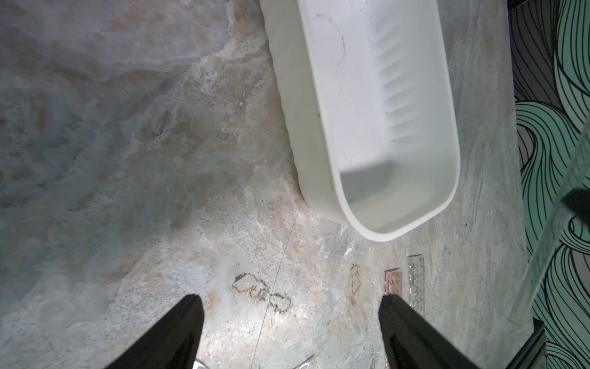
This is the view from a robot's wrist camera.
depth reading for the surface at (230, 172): 6 in.
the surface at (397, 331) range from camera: 3 in.
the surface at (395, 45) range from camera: 9 in.
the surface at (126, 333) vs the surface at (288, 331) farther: The surface at (288, 331).
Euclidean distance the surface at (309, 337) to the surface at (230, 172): 6 in.
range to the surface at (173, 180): 6 in.
